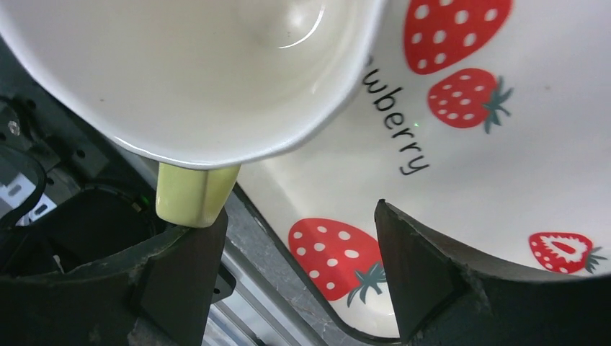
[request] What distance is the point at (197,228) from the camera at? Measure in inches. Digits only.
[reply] 4.2
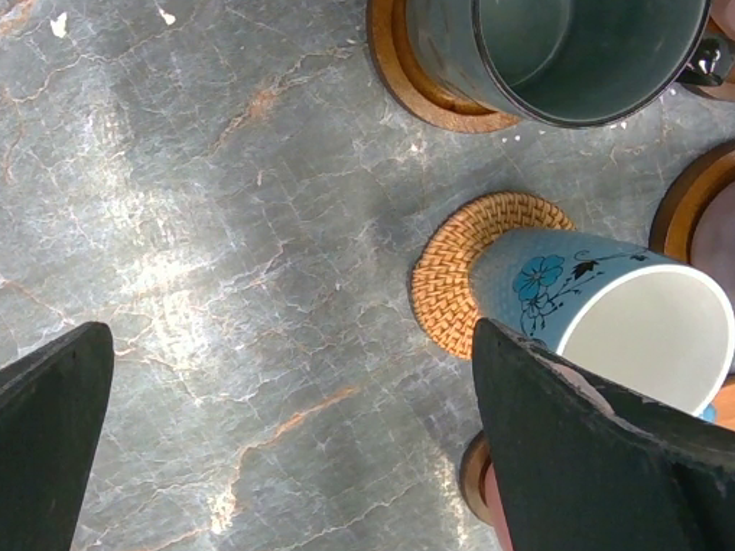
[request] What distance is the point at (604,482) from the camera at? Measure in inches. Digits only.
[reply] 3.6
